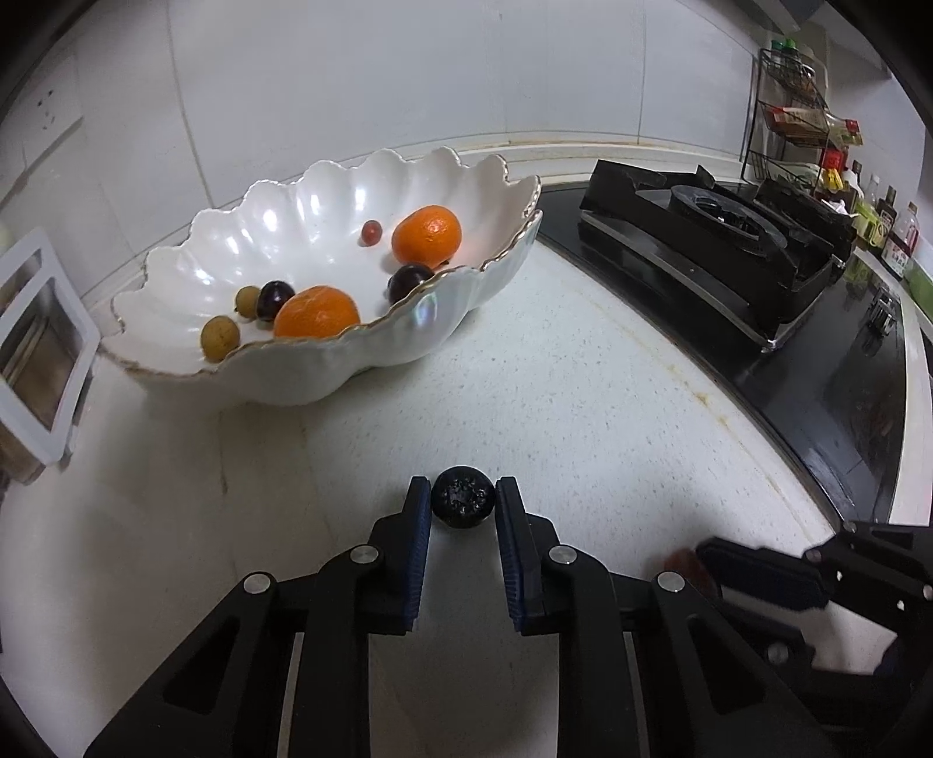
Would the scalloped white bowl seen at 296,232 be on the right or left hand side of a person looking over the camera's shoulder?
left
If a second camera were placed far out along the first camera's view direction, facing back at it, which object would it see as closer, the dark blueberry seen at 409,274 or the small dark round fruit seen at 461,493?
the dark blueberry
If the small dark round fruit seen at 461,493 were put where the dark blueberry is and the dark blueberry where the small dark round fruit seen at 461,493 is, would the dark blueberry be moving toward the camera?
yes
